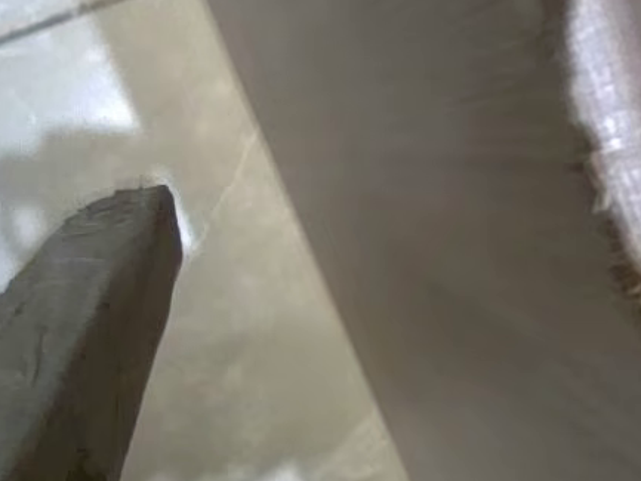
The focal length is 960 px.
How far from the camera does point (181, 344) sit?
503 mm

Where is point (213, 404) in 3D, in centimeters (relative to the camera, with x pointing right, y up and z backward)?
(-5.3, -8.5, -50.1)

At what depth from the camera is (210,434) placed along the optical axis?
0.502 meters

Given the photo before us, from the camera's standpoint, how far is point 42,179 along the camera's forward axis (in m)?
0.485

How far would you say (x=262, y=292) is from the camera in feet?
1.641

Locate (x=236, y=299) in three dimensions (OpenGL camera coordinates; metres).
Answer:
(-0.042, -0.031, -0.498)

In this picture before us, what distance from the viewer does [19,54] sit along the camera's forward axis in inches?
18.92

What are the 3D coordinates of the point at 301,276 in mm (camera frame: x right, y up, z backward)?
(-9, -19, -503)

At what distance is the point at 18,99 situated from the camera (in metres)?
0.481

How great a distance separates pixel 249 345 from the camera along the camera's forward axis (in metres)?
0.501

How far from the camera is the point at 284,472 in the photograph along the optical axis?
509mm

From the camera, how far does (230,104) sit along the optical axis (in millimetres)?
494
